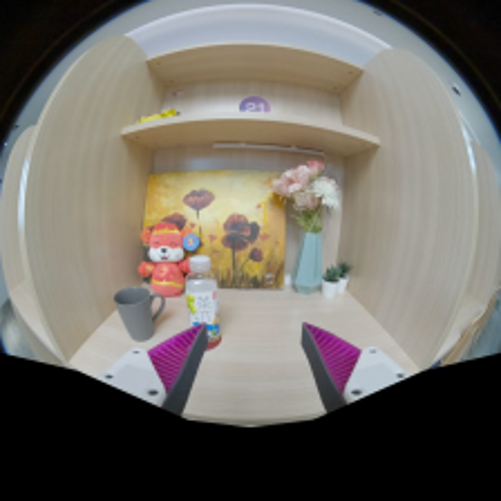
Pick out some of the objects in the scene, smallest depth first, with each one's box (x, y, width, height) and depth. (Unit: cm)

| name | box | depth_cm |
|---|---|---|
| gray mug | [114, 286, 52, 56] | 31.2 |
| clear plastic bottle | [186, 255, 35, 94] | 33.6 |
| pink and white flowers | [273, 161, 67, 72] | 52.1 |
| red plush bear | [139, 221, 51, 76] | 54.9 |
| small potted plant | [322, 266, 18, 34] | 58.7 |
| blue vase | [293, 233, 29, 62] | 59.5 |
| small potted plant | [338, 262, 15, 31] | 62.1 |
| poppy flower painting | [143, 170, 143, 119] | 63.4 |

